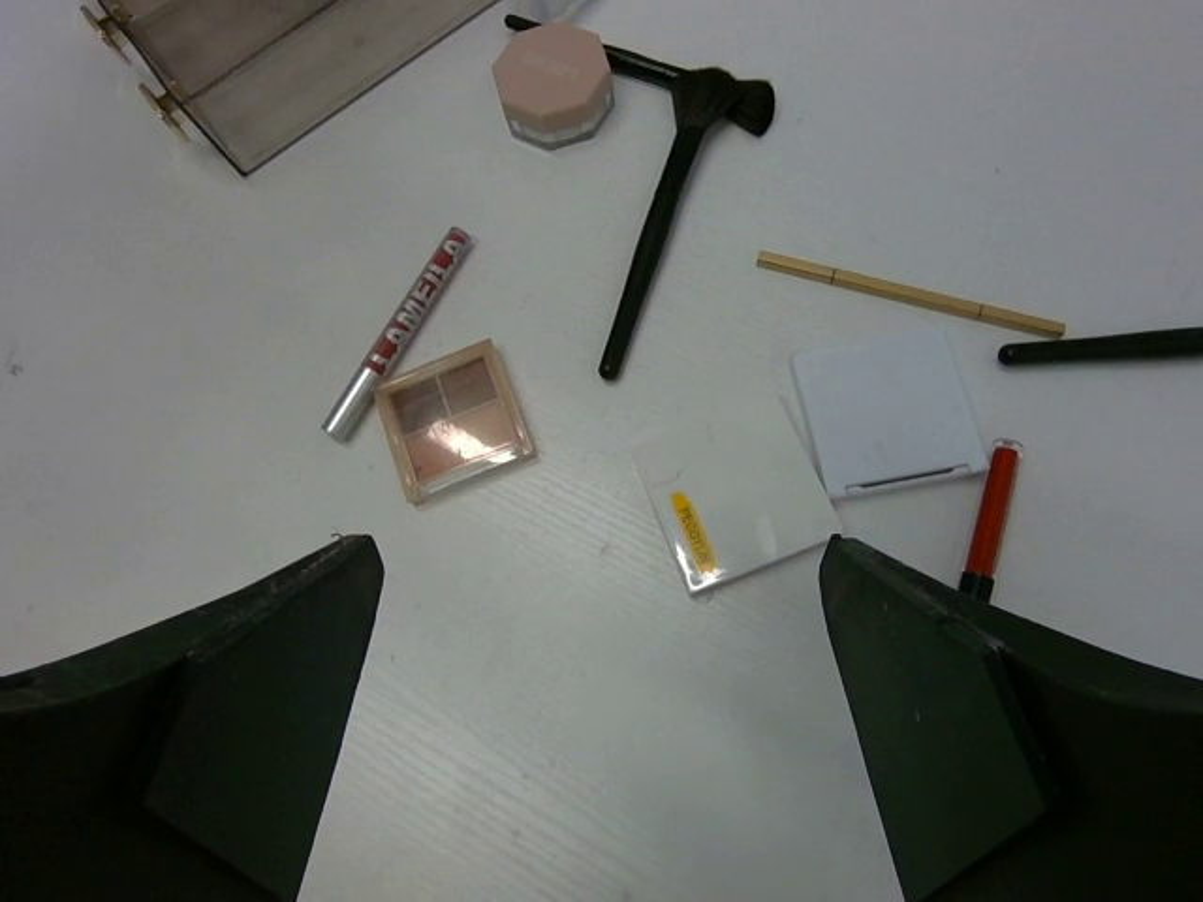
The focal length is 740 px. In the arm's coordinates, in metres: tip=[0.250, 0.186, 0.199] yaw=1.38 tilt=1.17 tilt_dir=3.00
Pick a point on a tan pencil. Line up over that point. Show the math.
Tan pencil: pixel (908, 294)
Spot straight below the gripper: (650, 626)
Gap right in the picture: about 0.133 m
Gap up in the picture: about 0.162 m
Picture right, in the arm's axes = (cos(yaw), sin(yaw)) = (cos(1.38), sin(1.38)) = (0.190, 0.982)
Picture up, in the arm's axes = (-sin(yaw), cos(yaw)) = (-0.982, 0.190)
Move = gap right * picture right + gap up * picture up = 0.133 * (0.190, 0.982) + 0.162 * (-0.982, 0.190) = (-0.134, 0.161) m
Goal = tip + move = (0.250, 0.186) + (-0.134, 0.161) = (0.116, 0.347) m
Length of the move = sqrt((-0.134)^2 + 0.161^2) = 0.209 m
Already lined up (within 0.02 m)? 0.209 >= 0.02, so no
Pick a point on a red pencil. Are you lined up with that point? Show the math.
Red pencil: pixel (987, 510)
Spot straight below the gripper: (650, 626)
Gap right in the picture: about 0.152 m
Gap up in the picture: about 0.049 m
Picture right, in the arm's axes = (cos(yaw), sin(yaw)) = (cos(1.38), sin(1.38)) = (0.190, 0.982)
Picture up, in the arm's axes = (-sin(yaw), cos(yaw)) = (-0.982, 0.190)
Move = gap right * picture right + gap up * picture up = 0.152 * (0.190, 0.982) + 0.049 * (-0.982, 0.190) = (-0.019, 0.159) m
Goal = tip + move = (0.250, 0.186) + (-0.019, 0.159) = (0.231, 0.345) m
Length of the move = sqrt((-0.019)^2 + 0.159^2) = 0.160 m
Lined up (within 0.02 m)? 0.160 >= 0.02, so no
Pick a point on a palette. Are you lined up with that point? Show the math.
Palette: pixel (453, 416)
Spot straight below the gripper: (650, 626)
Gap right in the picture: about -0.098 m
Gap up in the picture: about 0.104 m
Picture right, in the arm's axes = (cos(yaw), sin(yaw)) = (cos(1.38), sin(1.38)) = (0.190, 0.982)
Picture up, in the arm's axes = (-sin(yaw), cos(yaw)) = (-0.982, 0.190)
Move = gap right * picture right + gap up * picture up = -0.098 * (0.190, 0.982) + 0.104 * (-0.982, 0.190) = (-0.121, -0.076) m
Goal = tip + move = (0.250, 0.186) + (-0.121, -0.076) = (0.129, 0.110) m
Length of the move = sqrt((-0.121)^2 + (-0.076)^2) = 0.143 m
Lined up (within 0.02 m)? 0.143 >= 0.02, so no
